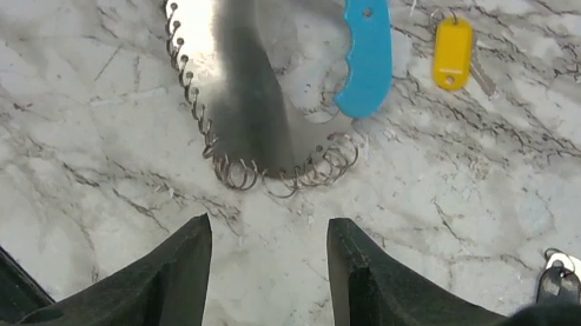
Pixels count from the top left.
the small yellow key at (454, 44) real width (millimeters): 22
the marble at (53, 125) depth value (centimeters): 31
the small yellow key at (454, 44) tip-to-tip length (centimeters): 5
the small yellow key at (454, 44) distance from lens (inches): 11
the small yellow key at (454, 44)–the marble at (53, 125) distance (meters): 0.27
